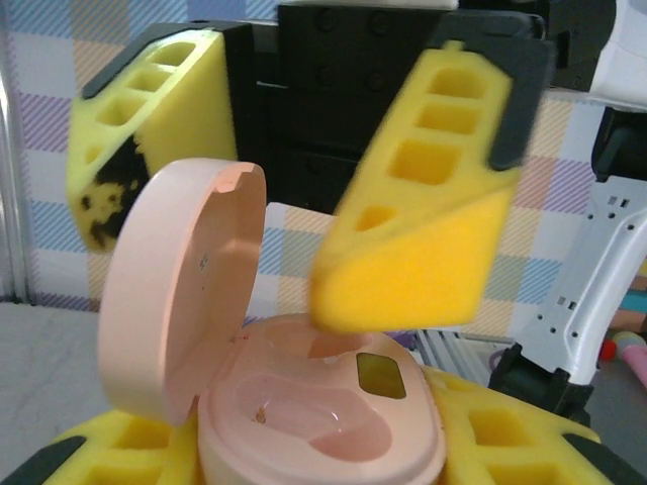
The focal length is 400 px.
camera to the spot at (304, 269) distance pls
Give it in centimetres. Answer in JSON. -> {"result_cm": 72.0}
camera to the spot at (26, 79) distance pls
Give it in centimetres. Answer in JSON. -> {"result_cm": 62.3}
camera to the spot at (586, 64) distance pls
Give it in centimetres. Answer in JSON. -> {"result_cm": 20.5}
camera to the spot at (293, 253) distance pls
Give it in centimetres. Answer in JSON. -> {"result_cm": 71.1}
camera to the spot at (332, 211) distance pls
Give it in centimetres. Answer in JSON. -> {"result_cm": 14.7}
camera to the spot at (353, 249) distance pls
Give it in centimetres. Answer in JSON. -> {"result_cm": 5.7}
